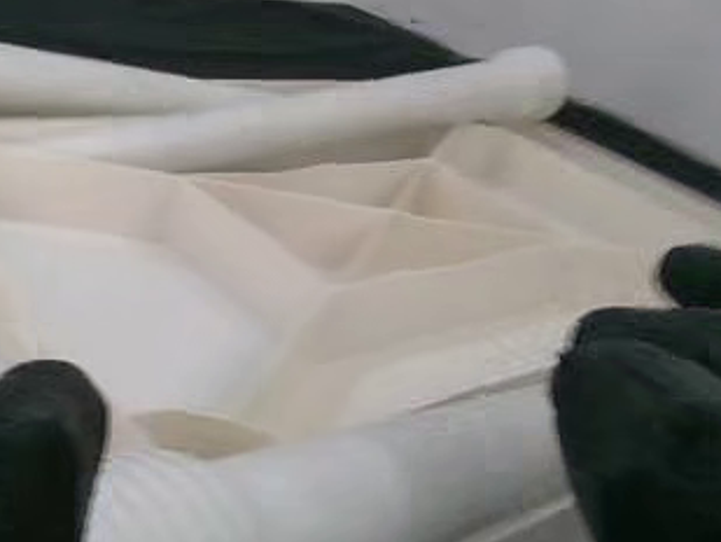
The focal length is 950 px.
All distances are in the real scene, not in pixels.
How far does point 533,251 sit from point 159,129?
0.629 feet

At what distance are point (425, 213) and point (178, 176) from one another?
15.9 cm

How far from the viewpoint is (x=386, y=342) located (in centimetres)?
37.8

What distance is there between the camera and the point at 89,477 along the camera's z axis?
9.3cm

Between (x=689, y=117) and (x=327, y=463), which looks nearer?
(x=327, y=463)

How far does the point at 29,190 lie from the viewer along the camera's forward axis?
40.4 centimetres

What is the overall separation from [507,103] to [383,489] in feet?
1.473

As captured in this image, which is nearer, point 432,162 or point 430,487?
point 430,487

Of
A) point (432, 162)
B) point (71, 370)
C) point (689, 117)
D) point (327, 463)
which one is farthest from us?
point (689, 117)

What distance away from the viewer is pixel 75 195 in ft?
1.346

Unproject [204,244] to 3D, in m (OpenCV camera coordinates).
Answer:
(-0.068, -0.011, 0.403)

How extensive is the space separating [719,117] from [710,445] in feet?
2.747

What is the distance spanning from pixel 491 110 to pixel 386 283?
0.849 feet

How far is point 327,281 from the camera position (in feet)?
1.323

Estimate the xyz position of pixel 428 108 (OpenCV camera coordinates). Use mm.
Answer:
(39, -97, 585)

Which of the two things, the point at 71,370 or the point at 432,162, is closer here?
the point at 71,370

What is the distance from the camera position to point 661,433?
0.082m

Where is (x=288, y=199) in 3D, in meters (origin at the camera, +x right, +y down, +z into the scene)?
(-0.035, -0.032, 0.437)

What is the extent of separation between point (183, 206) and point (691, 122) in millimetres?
587

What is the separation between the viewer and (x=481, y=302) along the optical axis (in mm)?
431

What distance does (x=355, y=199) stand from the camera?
49.6 cm

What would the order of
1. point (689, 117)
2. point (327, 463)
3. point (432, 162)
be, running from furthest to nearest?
point (689, 117), point (432, 162), point (327, 463)

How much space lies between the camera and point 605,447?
0.089 metres
